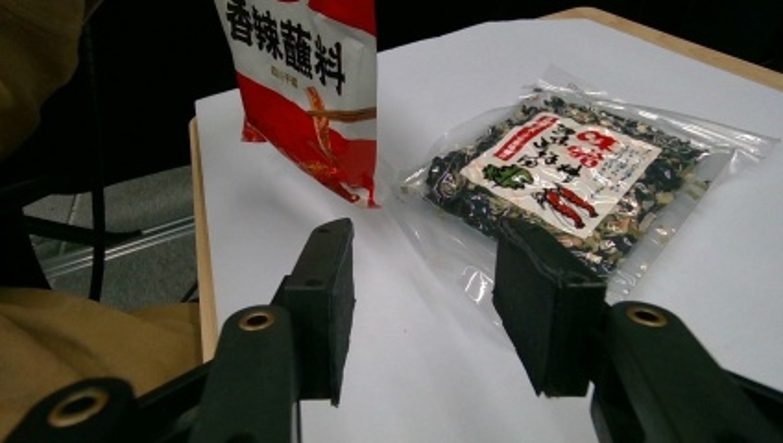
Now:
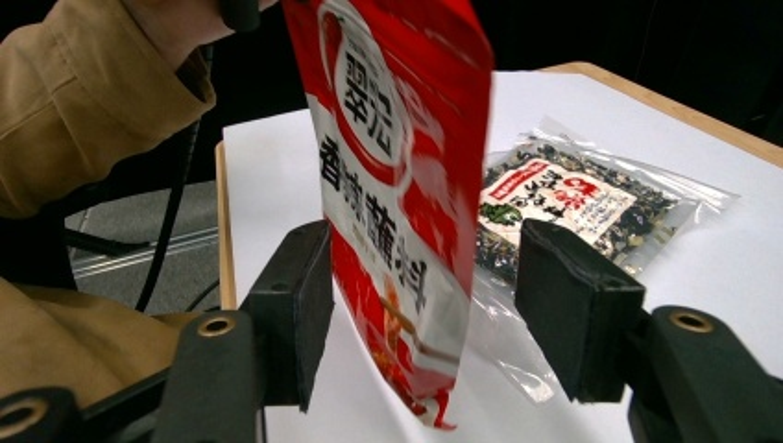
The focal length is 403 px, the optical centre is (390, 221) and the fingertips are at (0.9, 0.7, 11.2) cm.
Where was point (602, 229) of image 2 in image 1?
[626, 187]
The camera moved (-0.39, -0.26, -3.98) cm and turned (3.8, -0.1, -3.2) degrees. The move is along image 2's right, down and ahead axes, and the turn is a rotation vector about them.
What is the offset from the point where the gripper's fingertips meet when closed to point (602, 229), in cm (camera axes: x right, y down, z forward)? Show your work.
Same point in image 1: (626, 187)
Lens distortion: small
Without the rotation = (626, 187) rotated by (-3.8, 0.1, 3.2) degrees = (627, 227)
Parallax in x = 627 − 602 = 25 px
Pixels from centre = 627 − 390 = 237 px
Depth = (focal length × move right − pixels from centre × move ahead) / parallax = (403 × (-0.39) − 237 × (-3.98)) / 25 = (-157.17 − (-943.26)) / 25 = 786.09 / 25 = 31.4 cm
Right of the camera = (x − centre x) × depth / focal length = (602 − 390) × 31.4 / 403 = 16.5 cm
Down from the camera = (y − centre y) × depth / focal length = (229 − 221) × 31.4 / 403 = 0.6 cm
Offset = (right, down, depth) − fingertips = (16.5, 0.6, 31.4) − (0.9, 0.7, 11.2) = (15.6, -0.1, 20.2) cm
Between the fingers? no
